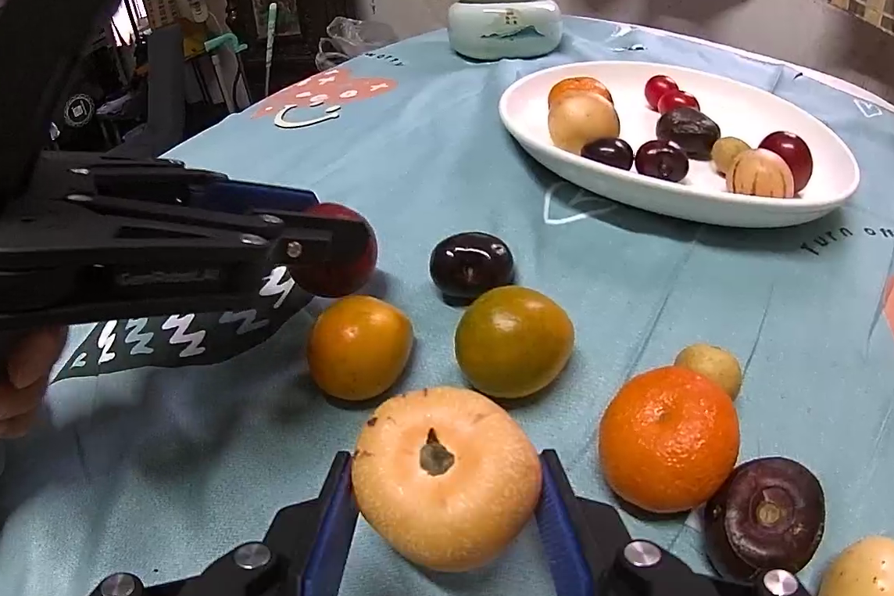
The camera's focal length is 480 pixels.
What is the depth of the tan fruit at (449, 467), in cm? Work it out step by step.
Actual span: about 4.0 cm
Edge pixels: (385, 541), (501, 409)
Span in pixels = sqrt((501 - 385)^2 + (541 - 409)^2) = 176 px
Distance = focal length * actual span / span in pixels = 480 * 4.0 / 176 = 10.9 cm
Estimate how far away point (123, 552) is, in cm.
13.4
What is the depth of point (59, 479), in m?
0.156
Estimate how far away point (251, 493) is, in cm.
15.2
